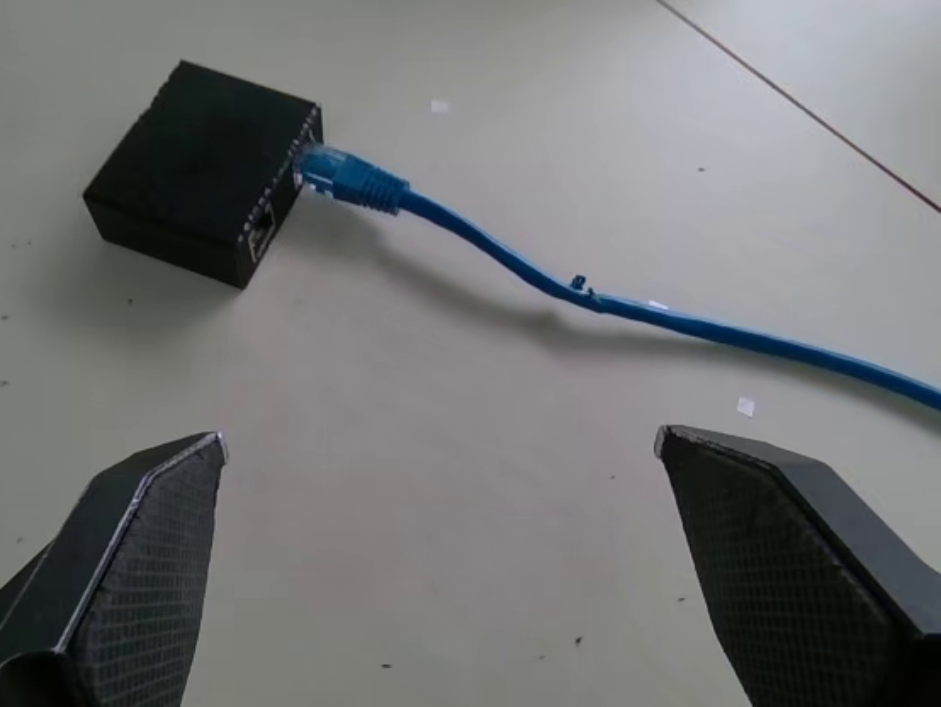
### Planning a pinch grasp on the small black box at (196,191): how wide is it?
1: 0.6 inches
2: 1.9 inches
3: 3.4 inches
4: 1.1 inches
2

### Please tell me the depth of the small black box at (196,191) as seen from the camera.
1: 7.1 inches
2: 11.5 inches
3: 30.3 inches
4: 18.7 inches
1

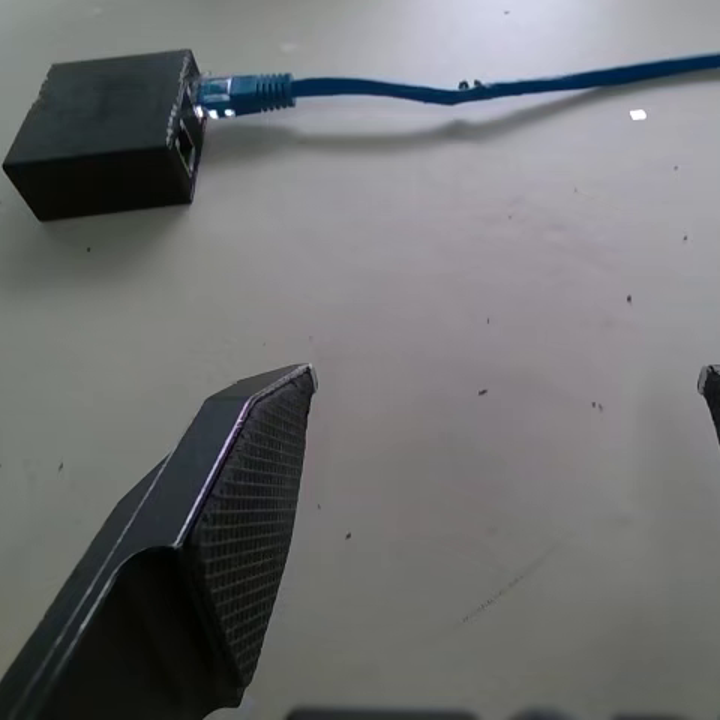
### Please tell me the depth of the small black box at (107,141) as seen from the camera.
1: 1.4 inches
2: 2.8 inches
3: 5.9 inches
3

